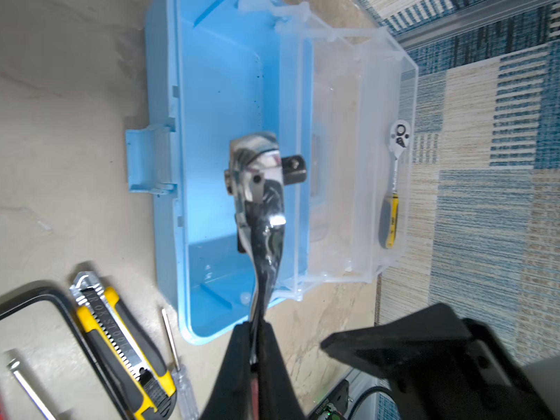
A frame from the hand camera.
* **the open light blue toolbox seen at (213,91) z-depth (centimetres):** 23.8
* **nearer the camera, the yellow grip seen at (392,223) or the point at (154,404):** point at (154,404)
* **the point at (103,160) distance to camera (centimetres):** 17.4
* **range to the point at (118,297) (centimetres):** 19.3
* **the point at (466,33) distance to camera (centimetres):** 55.8
